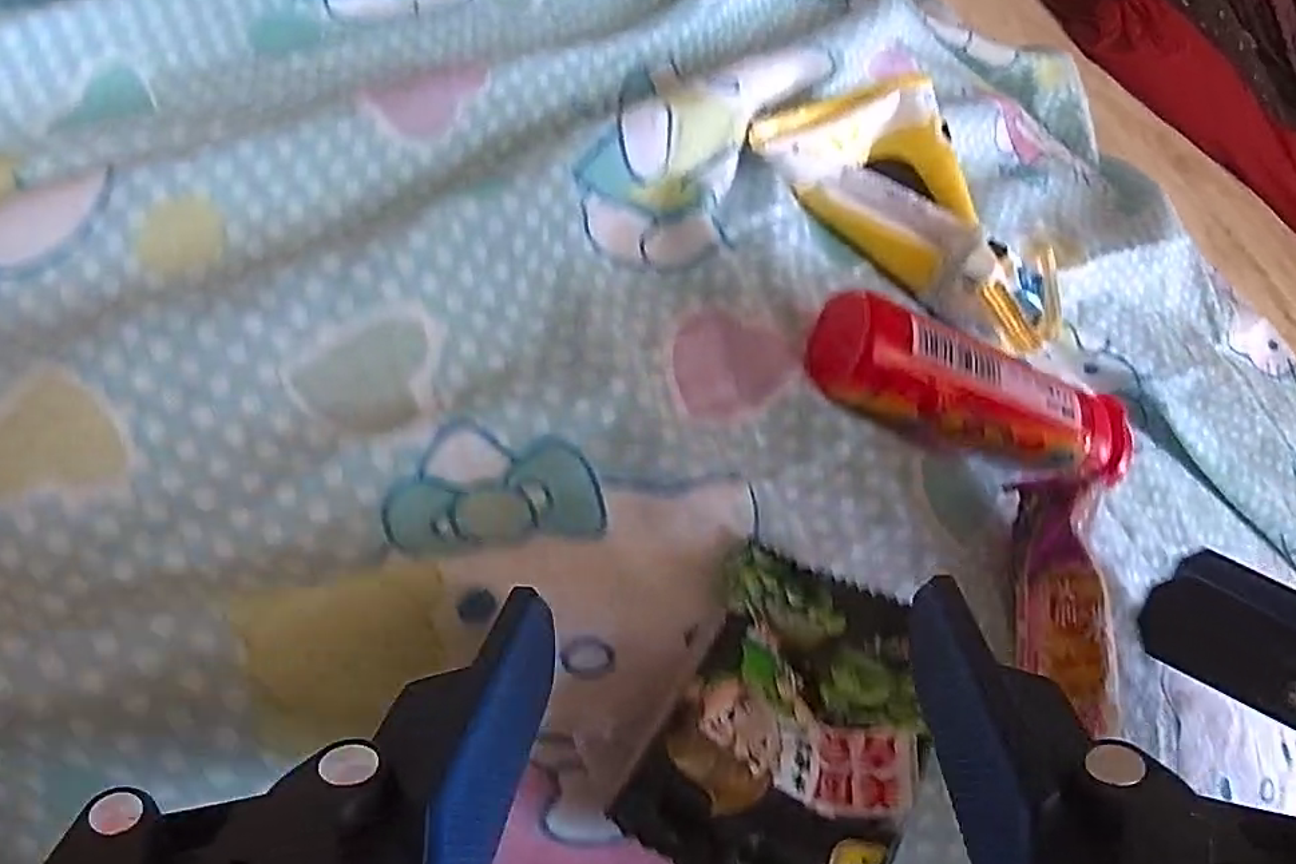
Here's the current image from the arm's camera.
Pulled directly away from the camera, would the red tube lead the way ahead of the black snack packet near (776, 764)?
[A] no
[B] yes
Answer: [B]
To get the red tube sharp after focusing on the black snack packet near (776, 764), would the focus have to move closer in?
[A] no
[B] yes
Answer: [A]
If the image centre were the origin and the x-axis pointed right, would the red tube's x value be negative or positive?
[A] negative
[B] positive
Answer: [B]
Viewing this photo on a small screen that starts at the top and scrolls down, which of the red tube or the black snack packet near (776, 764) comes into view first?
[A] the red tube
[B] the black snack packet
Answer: [A]
